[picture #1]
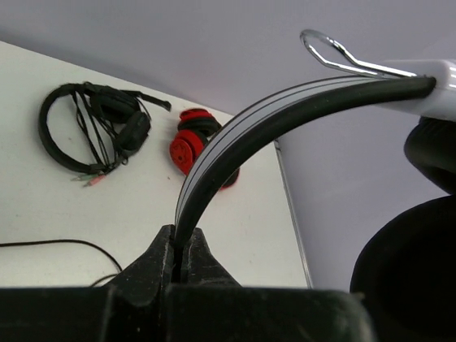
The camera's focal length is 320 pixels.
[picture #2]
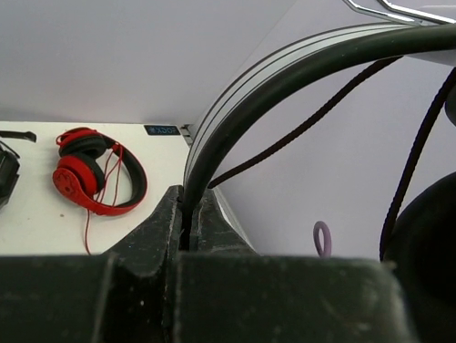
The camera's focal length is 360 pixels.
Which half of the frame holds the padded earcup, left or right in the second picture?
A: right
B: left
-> A: right
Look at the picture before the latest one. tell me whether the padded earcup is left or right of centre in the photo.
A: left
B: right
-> B: right
